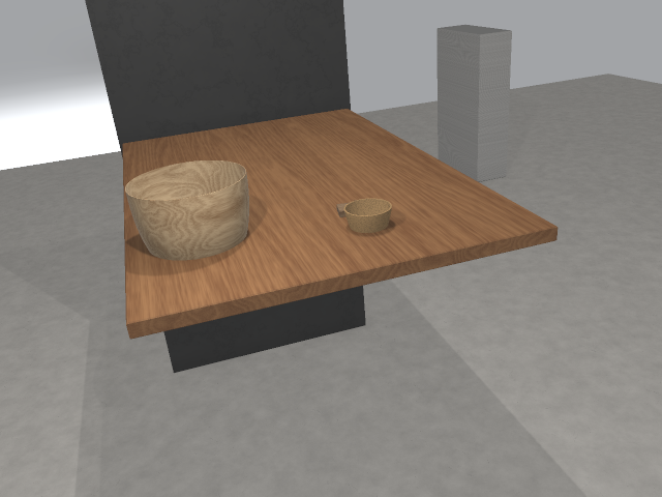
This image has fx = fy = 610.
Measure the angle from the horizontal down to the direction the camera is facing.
25 degrees
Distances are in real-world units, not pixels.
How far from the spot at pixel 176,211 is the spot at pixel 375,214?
36 centimeters
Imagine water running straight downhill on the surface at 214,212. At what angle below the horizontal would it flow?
87 degrees
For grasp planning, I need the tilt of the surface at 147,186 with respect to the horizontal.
88 degrees
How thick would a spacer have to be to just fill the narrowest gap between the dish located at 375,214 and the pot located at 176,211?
18 centimeters
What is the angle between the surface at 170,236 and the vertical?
8 degrees
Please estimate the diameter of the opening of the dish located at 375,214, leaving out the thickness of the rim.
9 centimeters
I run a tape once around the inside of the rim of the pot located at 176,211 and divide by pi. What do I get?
22 centimeters
